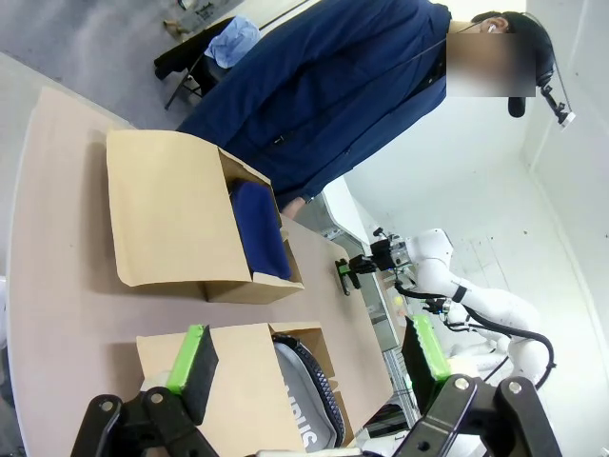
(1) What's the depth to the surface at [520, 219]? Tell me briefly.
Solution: The depth is 3.078 m.
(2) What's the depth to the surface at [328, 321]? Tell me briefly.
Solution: The depth is 0.875 m.
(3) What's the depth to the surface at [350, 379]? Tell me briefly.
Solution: The depth is 0.841 m.
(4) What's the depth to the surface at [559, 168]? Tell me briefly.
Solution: The depth is 2.515 m.
